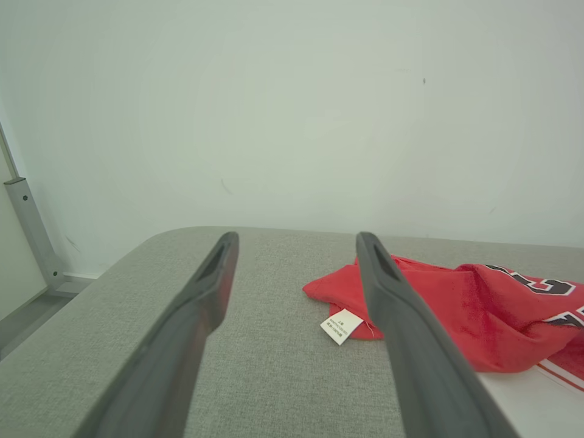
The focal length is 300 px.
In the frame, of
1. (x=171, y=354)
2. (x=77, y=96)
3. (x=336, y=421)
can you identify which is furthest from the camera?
(x=77, y=96)

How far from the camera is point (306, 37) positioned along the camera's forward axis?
508mm

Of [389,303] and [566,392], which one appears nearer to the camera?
[389,303]

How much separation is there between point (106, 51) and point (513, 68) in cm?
74.5

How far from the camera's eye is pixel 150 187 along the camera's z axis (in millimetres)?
667

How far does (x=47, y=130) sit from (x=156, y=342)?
811mm

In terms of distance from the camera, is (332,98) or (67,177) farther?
(67,177)

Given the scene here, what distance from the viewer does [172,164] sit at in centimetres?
63.9

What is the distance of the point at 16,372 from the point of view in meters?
0.258

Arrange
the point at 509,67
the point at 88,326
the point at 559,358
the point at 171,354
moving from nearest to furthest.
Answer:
the point at 171,354 < the point at 559,358 < the point at 88,326 < the point at 509,67

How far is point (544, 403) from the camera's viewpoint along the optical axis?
0.698ft

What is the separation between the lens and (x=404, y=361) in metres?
0.067

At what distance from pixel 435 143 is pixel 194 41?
1.595 ft

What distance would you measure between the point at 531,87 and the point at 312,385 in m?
0.593

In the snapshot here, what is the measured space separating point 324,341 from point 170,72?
1.828 ft

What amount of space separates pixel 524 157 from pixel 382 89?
0.966 ft

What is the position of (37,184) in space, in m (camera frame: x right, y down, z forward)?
(-0.621, -0.084, 0.706)

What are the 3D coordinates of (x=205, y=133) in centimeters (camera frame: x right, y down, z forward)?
(-17.7, -17.4, 60.1)

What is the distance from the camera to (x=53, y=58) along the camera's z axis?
578 mm

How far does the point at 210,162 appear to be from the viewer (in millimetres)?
625

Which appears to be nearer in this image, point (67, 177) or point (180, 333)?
point (180, 333)

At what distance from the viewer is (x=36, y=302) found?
754mm

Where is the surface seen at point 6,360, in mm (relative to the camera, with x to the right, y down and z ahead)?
(-273, 136, 275)
